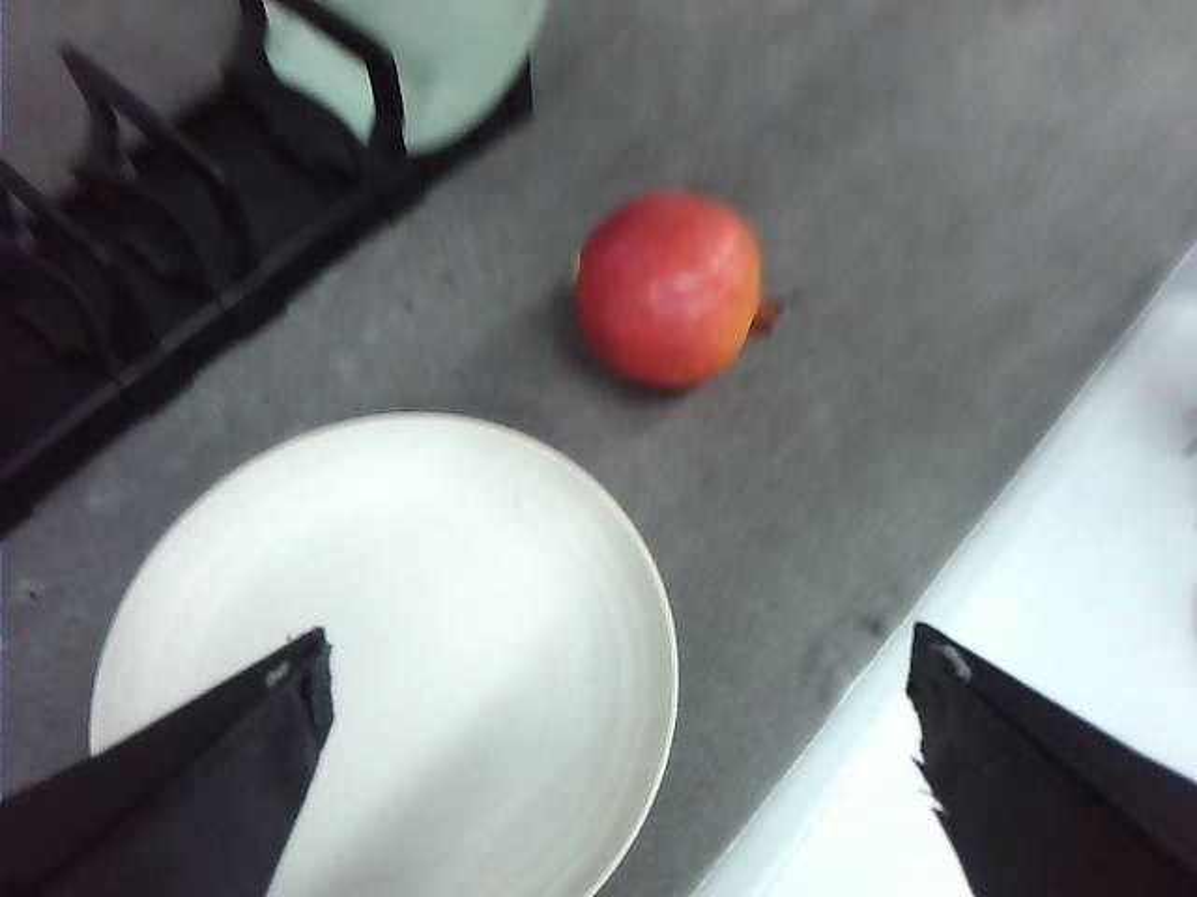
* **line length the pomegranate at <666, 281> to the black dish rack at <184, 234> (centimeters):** 22
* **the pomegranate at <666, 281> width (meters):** 0.08
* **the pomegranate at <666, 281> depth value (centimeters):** 34
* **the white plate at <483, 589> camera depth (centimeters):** 34
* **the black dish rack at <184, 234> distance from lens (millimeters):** 379
